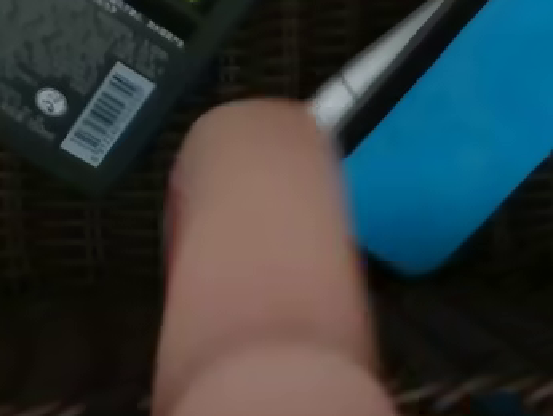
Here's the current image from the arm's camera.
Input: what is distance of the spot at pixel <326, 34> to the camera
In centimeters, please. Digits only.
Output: 29.4
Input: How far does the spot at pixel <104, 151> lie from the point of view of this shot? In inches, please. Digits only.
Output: 9.4
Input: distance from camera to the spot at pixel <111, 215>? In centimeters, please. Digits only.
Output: 28.1
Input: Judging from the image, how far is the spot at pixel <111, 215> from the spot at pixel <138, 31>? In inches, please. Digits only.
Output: 3.1
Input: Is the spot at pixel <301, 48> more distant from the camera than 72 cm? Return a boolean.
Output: False
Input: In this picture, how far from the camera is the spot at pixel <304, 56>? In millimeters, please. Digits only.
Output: 294
